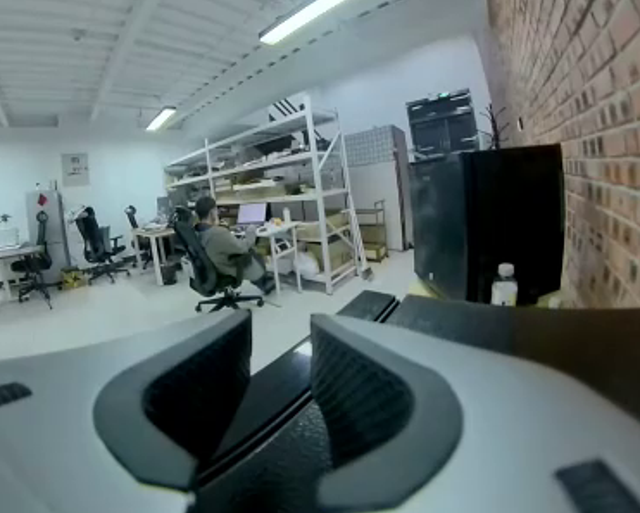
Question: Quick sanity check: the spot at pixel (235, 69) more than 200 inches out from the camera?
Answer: nope

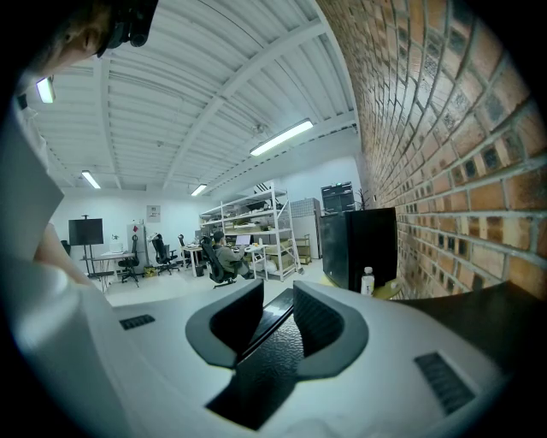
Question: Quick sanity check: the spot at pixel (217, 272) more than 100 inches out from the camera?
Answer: nope

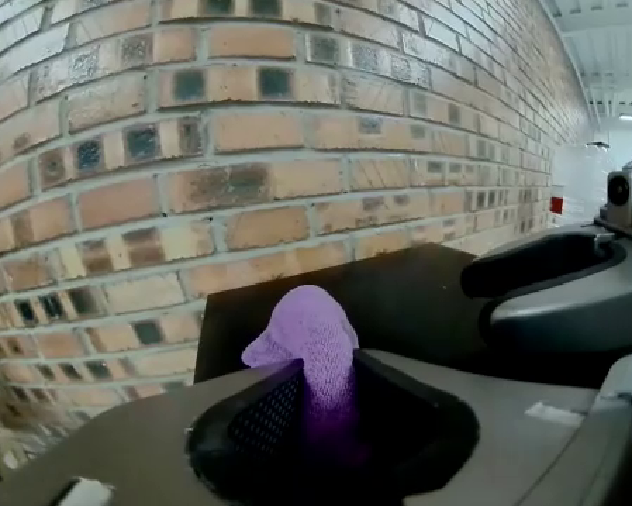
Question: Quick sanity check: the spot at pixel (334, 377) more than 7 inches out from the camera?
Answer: nope

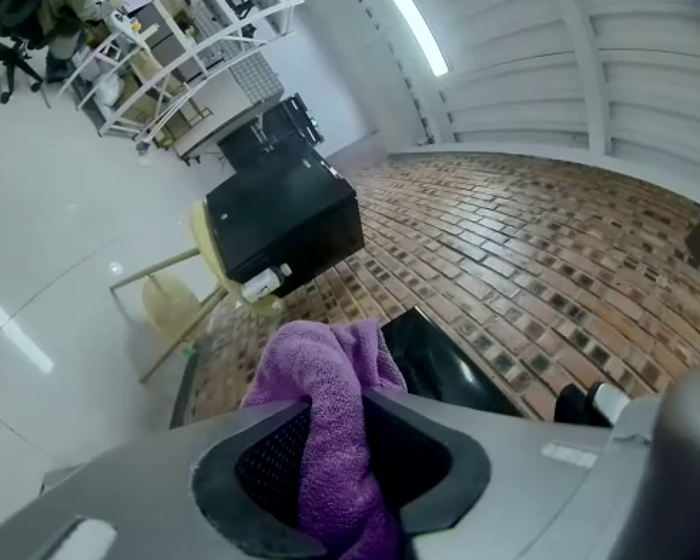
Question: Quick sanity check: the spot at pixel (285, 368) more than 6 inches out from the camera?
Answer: nope

